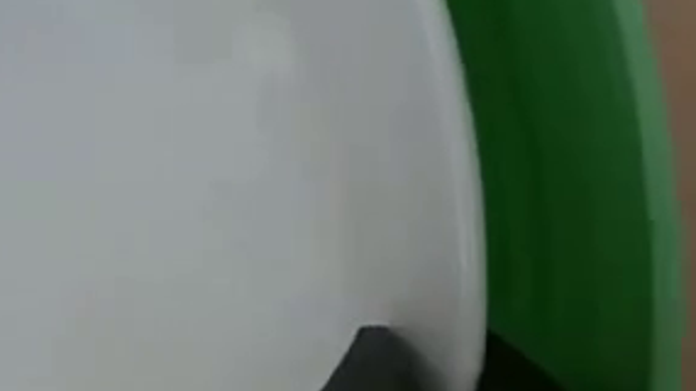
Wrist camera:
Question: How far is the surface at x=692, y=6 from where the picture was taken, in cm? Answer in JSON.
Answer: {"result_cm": 12.9}

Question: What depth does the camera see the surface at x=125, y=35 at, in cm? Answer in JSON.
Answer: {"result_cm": 14.7}

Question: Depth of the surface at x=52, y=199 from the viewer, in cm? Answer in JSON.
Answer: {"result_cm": 15.6}

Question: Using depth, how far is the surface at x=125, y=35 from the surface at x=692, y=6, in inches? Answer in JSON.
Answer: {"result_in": 3.9}

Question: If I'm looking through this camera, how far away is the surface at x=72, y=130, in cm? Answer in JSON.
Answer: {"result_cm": 15.4}

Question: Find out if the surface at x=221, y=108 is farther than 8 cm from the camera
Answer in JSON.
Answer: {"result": true}

